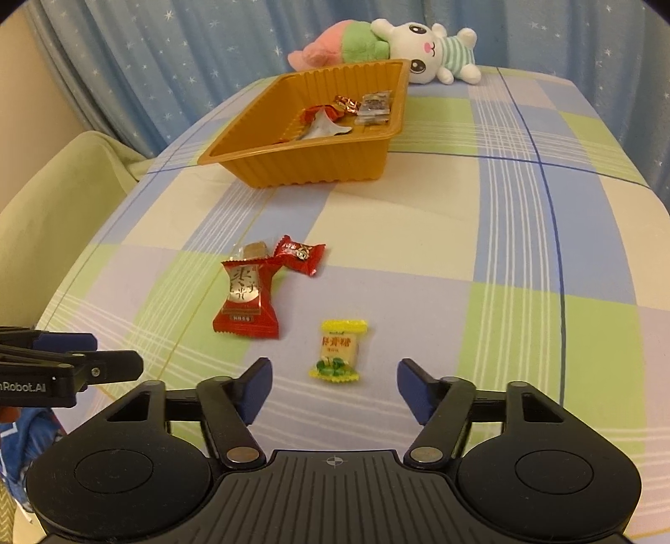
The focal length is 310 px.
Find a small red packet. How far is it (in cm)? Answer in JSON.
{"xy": [301, 257], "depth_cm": 24.7}
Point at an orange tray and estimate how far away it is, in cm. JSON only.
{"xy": [289, 167], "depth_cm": 29.6}
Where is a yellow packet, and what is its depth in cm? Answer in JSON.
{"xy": [336, 365], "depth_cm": 19.1}
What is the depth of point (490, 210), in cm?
24.9
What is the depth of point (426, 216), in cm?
26.2
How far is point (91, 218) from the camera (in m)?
1.000
